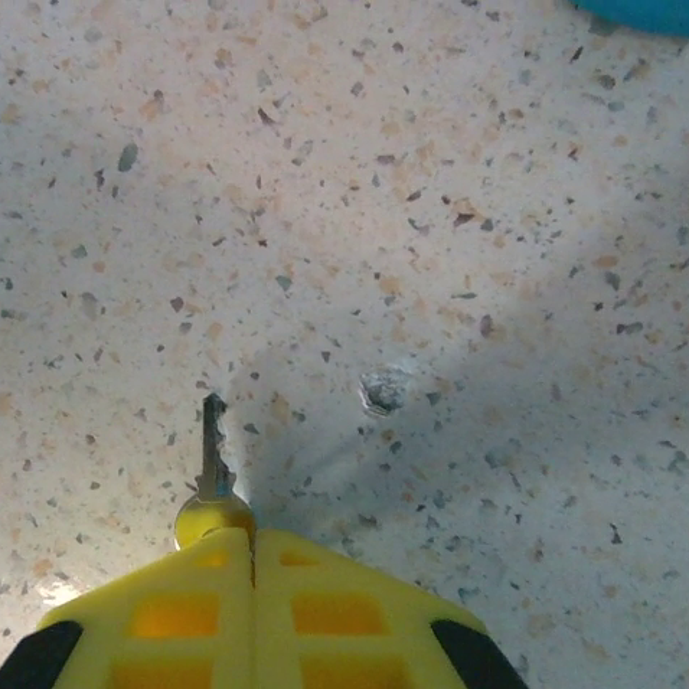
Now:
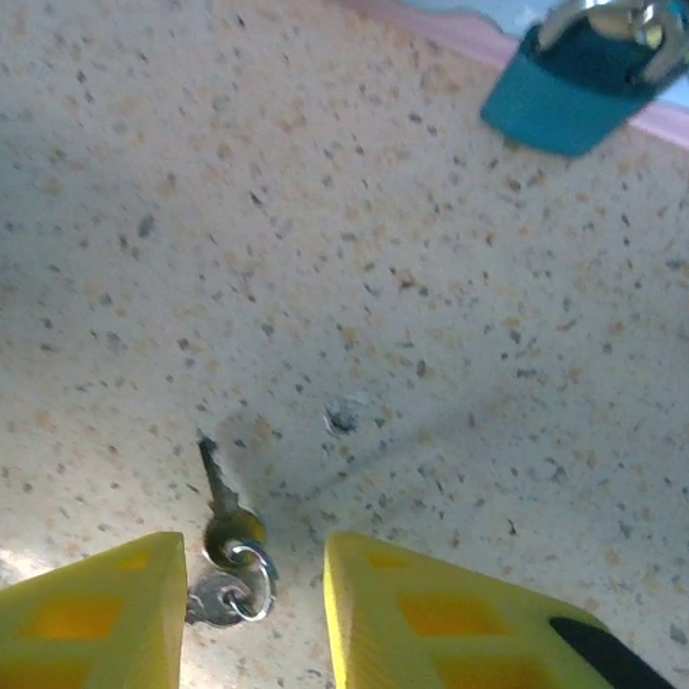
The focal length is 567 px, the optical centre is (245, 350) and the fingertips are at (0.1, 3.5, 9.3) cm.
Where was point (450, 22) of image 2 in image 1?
out of view
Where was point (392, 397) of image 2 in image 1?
[449, 364]
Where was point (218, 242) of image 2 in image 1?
[218, 173]
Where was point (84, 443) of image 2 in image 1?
[55, 433]
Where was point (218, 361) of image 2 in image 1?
[221, 323]
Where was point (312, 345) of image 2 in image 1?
[341, 299]
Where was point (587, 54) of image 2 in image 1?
out of view
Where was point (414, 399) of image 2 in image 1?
[478, 367]
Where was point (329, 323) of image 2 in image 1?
[363, 270]
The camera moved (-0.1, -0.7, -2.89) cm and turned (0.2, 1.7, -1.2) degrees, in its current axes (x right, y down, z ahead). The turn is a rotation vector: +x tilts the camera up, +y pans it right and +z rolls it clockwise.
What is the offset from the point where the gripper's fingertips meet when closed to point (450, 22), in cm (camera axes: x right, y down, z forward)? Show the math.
In image 1: out of view, so can't triangulate
Depth by eye ≈ 11.7 cm
Right of the camera = (x − centre x) × depth ÷ focal length = (450 − 245) × 11.7 ÷ 567 = 4.2 cm
Down from the camera = (y − centre y) × depth ÷ focal length = (22 − 350) × 11.7 ÷ 567 = -6.8 cm
From the fingertips = (right, down, depth) − fingertips = (4.2, -6.8, 11.7) − (0.1, 3.5, 9.3) = (4.1, -10.3, 2.4) cm
Between the fingers? no
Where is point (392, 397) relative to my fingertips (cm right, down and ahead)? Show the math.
In image 1: (449, 364)
Lens distortion: small
With the camera's turn undone = (449, 364) rotated by (-0.2, -1.7, 1.2) degrees = (430, 370)
Disparity in x = 430 − 392 = 38 px
Pixels from centre = 430 − 245 = 185 px
Depth = (focal length × move right − pixels from centre × move ahead) ÷ disparity = (567 × (-0.1) − 185 × (-2.89)) ÷ 38 = (-56.7 − (-534.65)) ÷ 38 = 477.95 ÷ 38 = 12.6 cm
Right of the camera = (x − centre x) × depth ÷ focal length = (392 − 245) × 12.6 ÷ 567 = 3.3 cm
Down from the camera = (y − centre y) × depth ÷ focal length = (397 − 350) × 12.6 ÷ 567 = 1.0 cm
From the fingertips = (right, down, depth) − fingertips = (3.3, 1.0, 12.6) − (0.1, 3.5, 9.3) = (3.2, -2.5, 3.3) cm
Between the fingers? no
